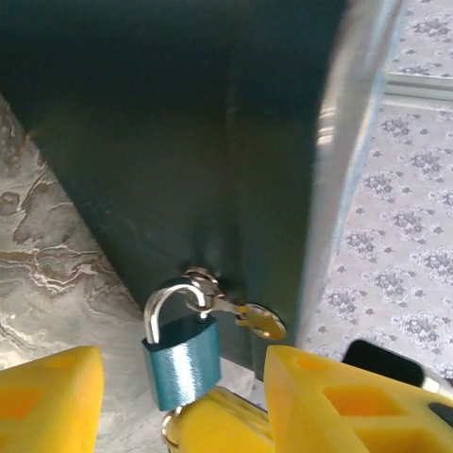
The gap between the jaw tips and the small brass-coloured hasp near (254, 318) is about 31 mm.
